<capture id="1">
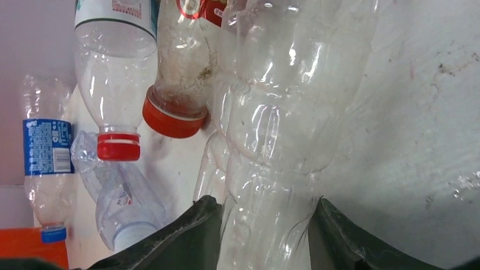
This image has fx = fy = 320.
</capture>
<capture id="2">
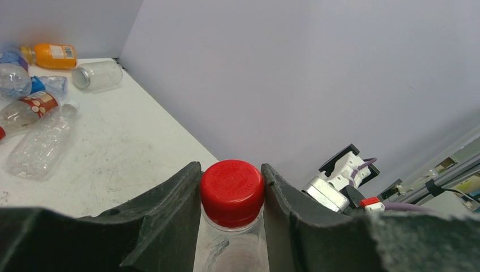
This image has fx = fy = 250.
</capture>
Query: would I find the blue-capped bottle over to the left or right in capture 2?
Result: left
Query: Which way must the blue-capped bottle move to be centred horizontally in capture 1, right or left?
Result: right
